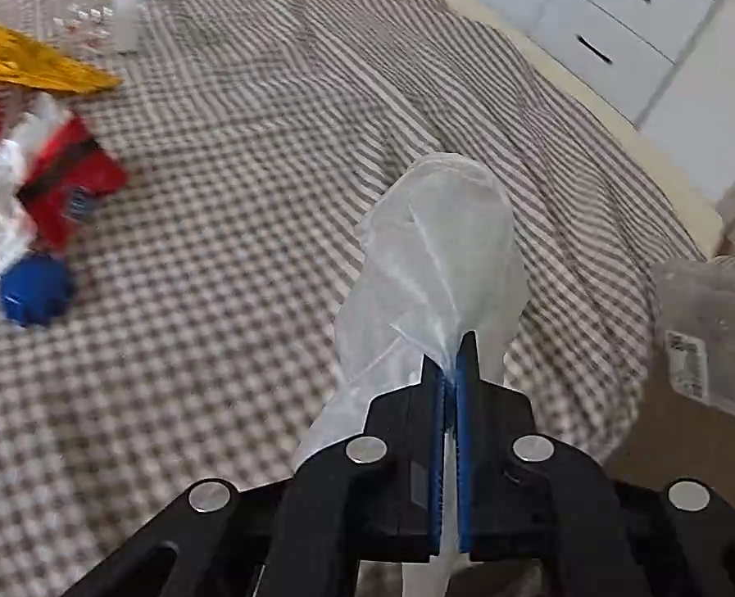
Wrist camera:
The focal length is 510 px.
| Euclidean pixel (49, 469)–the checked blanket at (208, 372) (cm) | 11.4 |
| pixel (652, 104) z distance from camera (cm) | 107.2 |
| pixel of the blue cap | (36, 294) |
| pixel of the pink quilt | no pink quilt in this image |
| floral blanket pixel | not in frame |
